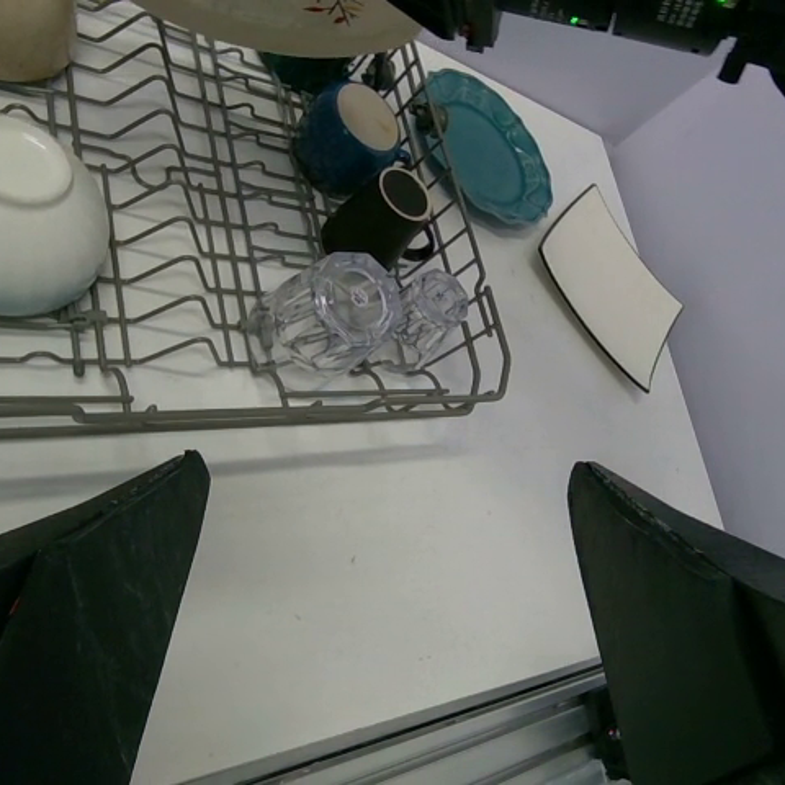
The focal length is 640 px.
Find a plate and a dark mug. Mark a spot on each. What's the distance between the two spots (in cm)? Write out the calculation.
Plate: at (502, 175), depth ~ 74.9 cm
Dark mug: at (386, 213), depth ~ 48.8 cm
Gap across the image ~ 17.3 cm
Depth gap = 74.9 - 48.8 = 26.1 cm
Straight-line distance = sqrt(gap across the image**2 + depth gap**2) = sqrt(17.3**2 + 26.1**2) = 31.3 cm
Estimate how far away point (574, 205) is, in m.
0.810
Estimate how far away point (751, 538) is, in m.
0.816
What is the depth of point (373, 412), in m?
0.514
